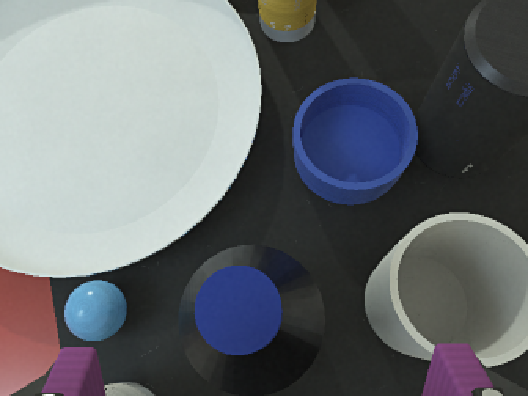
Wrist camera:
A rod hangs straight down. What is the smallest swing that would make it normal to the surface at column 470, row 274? 88 deg
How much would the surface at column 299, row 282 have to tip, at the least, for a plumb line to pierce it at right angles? 59 deg
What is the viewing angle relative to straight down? 18 deg
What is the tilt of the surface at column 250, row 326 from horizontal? 0 deg
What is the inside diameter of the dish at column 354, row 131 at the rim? 7 cm
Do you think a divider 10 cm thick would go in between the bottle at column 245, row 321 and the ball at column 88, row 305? no
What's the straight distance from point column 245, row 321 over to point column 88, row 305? 17 cm
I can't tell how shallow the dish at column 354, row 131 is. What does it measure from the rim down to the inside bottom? 3 cm
